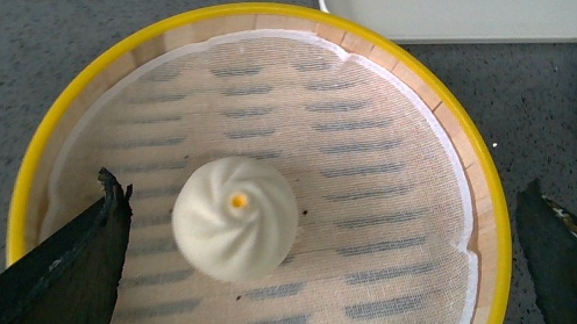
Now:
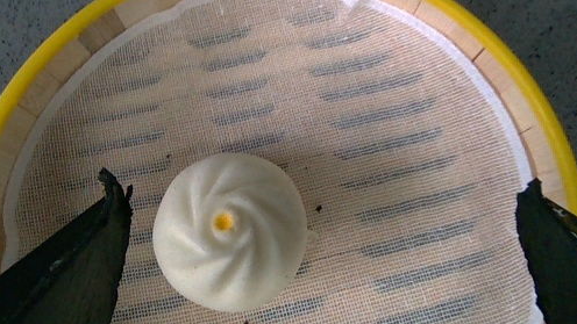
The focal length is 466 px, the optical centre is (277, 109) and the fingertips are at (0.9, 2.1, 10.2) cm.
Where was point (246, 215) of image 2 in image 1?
[256, 199]
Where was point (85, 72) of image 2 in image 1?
[127, 81]
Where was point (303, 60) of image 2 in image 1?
[301, 97]
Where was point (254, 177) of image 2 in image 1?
[263, 173]
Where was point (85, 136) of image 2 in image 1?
[119, 133]
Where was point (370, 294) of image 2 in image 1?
[341, 284]
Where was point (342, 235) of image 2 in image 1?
[322, 235]
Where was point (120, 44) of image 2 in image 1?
[158, 64]
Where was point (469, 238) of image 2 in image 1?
[421, 249]
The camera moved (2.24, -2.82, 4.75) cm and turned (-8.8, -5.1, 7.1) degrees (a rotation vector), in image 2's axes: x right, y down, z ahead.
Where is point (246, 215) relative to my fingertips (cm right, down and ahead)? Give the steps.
In image 1: (256, 199)
Lens distortion: small
With the camera's turn undone = (256, 199) rotated by (8.8, 5.1, -7.1) degrees = (304, 126)
Shift in y = 126 − 215 = -89 px
Pixels from centre = 126 − 109 = 17 px
Depth = (focal length × move down − pixels from centre × move ahead) / shift = (466 × (-2.82) − 17 × 4.75) / (-89) = (-1314.12 − 80.75) / (-89) = -1394.87 / (-89) = 15.7 cm
Right of the camera = (x − centre x) × depth / focal length = (246 − 277) × 15.7 / 466 = -1.0 cm
Down from the camera = (y − centre y) × depth / focal length = (215 − 109) × 15.7 / 466 = 3.6 cm
From the fingertips = (right, down, depth) − fingertips = (-1.0, 3.6, 15.7) − (0.9, 2.1, 10.2) = (-1.9, 1.5, 5.5) cm
Would closing now pinch that exact spot? no
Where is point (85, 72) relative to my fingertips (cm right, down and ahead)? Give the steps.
In image 1: (127, 81)
Lens distortion: small
With the camera's turn undone = (127, 81) rotated by (8.8, 5.1, -7.1) degrees = (163, 26)
Shift in x = 163 − 85 = 78 px
Pixels from centre = 163 − 277 = -114 px
Depth = (focal length × move right − pixels from centre × move ahead) / shift = (466 × 2.24 − (-114) × 4.75) / 78 = (1043.84 − (-541.5)) / 78 = 1585.34 / 78 = 20.3 cm
Right of the camera = (x − centre x) × depth / focal length = (85 − 277) × 20.3 / 466 = -8.4 cm
Down from the camera = (y − centre y) × depth / focal length = (72 − 109) × 20.3 / 466 = -1.6 cm
From the fingertips = (right, down, depth) − fingertips = (-8.4, -1.6, 20.3) − (0.9, 2.1, 10.2) = (-9.3, -3.7, 10.1) cm
Would closing now pinch that exact spot? no
